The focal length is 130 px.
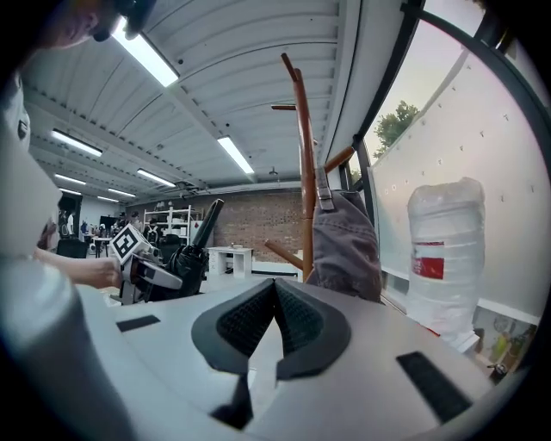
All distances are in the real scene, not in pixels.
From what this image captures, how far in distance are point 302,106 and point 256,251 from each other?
12.298 feet

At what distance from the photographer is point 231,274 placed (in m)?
3.474

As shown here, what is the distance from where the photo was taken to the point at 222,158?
9.179 feet

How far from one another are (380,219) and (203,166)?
12.723ft

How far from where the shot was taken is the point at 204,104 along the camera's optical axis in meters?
1.331

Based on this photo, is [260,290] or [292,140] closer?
[260,290]

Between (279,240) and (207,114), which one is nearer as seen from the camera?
(207,114)

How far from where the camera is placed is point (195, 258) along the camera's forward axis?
9.98 inches

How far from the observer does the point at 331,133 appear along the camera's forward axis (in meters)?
1.754

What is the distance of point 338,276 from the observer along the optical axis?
0.486 feet

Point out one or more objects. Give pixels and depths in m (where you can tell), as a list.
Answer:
- water bottle [442,258]
- wooden coat stand [305,173]: 0.238 m
- garment [345,245]: 0.152 m

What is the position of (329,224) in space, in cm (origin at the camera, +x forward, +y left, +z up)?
(17.2, -7.3, -1.1)

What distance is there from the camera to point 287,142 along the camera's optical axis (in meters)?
2.328

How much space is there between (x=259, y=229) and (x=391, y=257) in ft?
10.494

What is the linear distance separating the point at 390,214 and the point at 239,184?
3881 millimetres

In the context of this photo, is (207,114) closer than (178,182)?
Yes

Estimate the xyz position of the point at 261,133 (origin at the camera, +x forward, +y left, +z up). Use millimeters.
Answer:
(2048, 260, 1459)

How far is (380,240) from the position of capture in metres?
1.314
